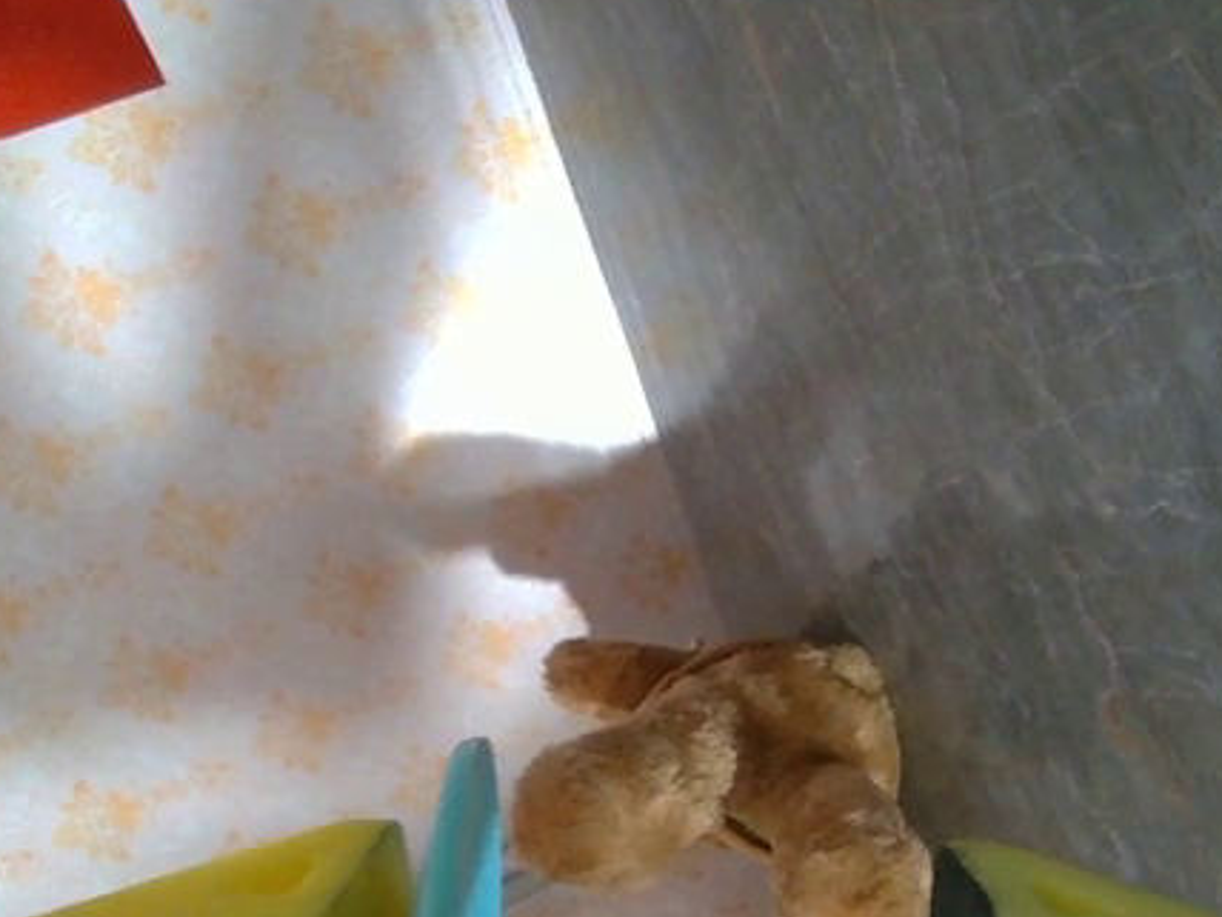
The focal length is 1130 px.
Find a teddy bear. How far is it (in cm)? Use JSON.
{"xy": [755, 747], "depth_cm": 48.5}
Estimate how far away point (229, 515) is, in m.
0.662
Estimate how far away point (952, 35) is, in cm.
26.7
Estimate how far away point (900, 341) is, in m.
0.358
